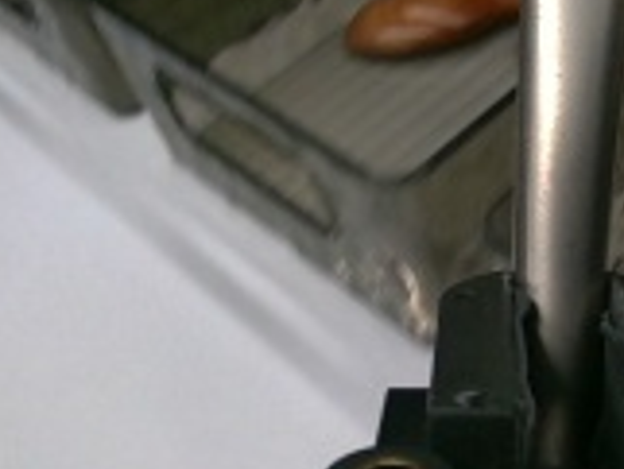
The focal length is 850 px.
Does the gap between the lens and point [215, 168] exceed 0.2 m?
Yes
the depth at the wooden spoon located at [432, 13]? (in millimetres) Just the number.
343
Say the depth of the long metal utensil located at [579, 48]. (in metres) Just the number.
0.082
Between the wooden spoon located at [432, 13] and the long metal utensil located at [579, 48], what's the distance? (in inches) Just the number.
10.6
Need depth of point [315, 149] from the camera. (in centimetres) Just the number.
21.3
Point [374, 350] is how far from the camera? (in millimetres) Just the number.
261
